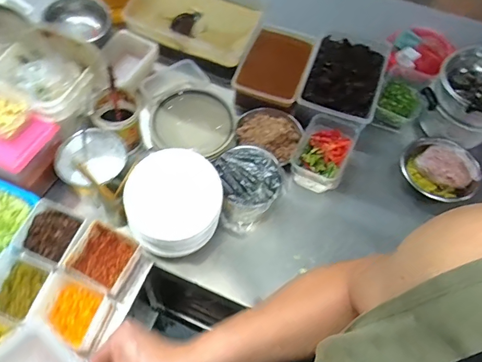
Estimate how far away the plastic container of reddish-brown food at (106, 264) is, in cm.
83.4
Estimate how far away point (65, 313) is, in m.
0.74
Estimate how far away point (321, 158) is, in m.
0.94
